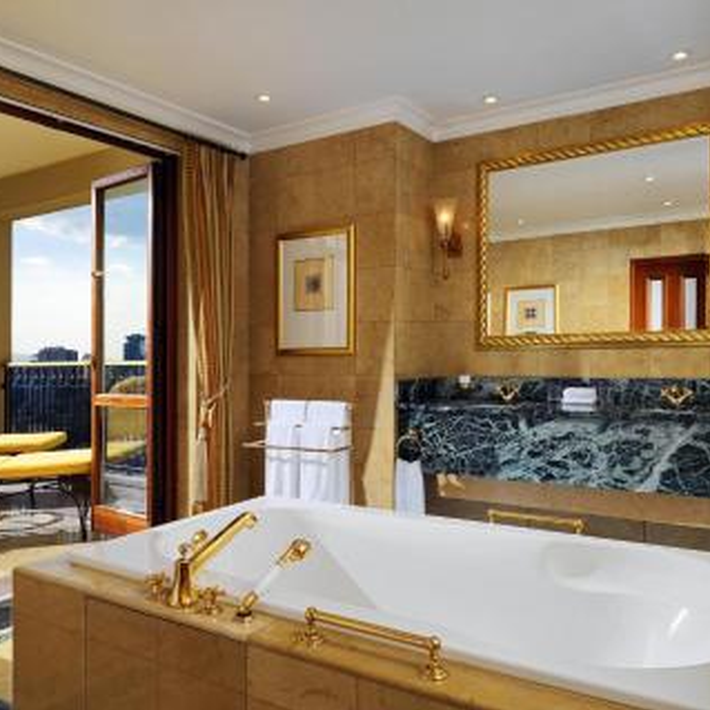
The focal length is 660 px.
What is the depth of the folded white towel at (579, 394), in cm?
323.0
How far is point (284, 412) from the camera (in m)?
3.545
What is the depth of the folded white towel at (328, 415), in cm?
343.9
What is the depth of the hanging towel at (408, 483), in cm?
336.4
